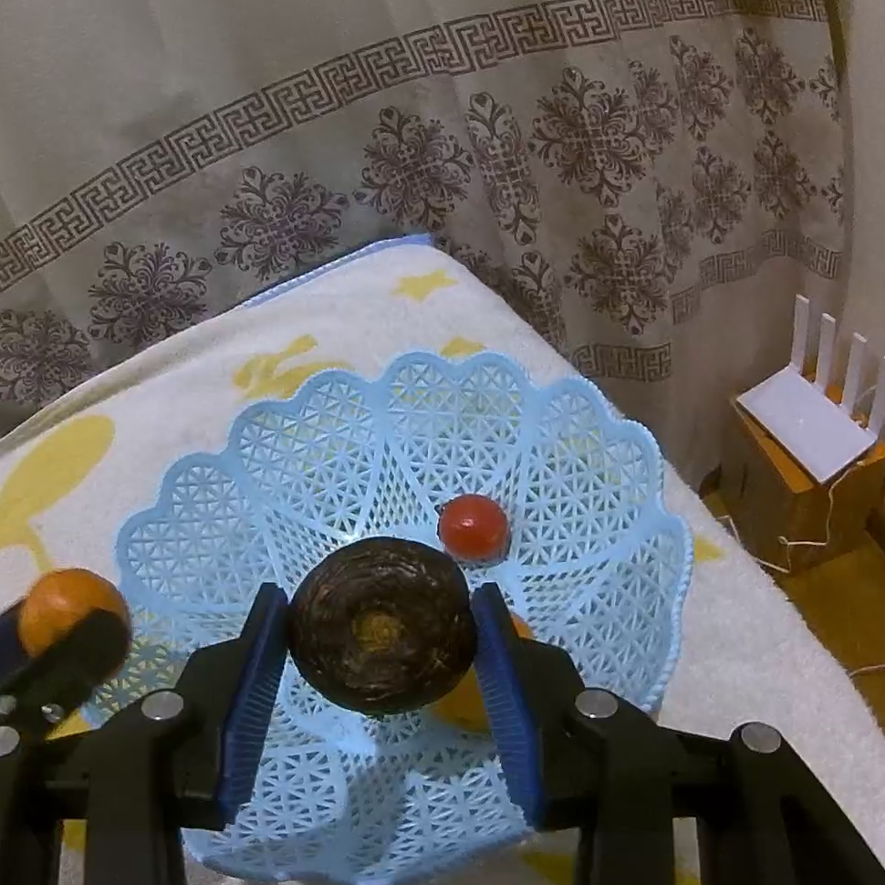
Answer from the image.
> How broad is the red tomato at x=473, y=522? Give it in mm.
27 mm
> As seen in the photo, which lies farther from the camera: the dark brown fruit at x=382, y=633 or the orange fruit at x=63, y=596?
The orange fruit
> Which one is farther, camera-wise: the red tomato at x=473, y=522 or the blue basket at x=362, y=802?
The red tomato
